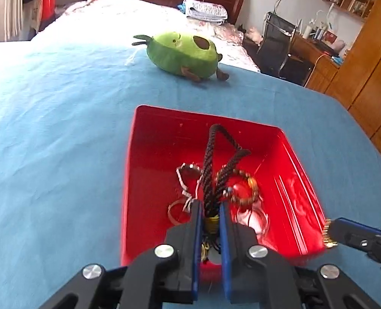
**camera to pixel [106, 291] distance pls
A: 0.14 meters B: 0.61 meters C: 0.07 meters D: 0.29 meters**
C

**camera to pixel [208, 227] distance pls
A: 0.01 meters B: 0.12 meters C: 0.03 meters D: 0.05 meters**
B

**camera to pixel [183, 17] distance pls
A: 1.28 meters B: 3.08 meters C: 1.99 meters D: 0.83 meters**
C

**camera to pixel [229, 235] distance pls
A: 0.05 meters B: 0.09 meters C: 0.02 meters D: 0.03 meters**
B

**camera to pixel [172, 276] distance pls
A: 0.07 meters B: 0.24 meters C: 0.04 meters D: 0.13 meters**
A

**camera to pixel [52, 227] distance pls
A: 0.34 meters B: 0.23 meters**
B

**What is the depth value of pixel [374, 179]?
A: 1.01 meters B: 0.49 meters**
B

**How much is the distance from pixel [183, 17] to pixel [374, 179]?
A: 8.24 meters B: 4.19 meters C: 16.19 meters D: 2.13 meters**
D

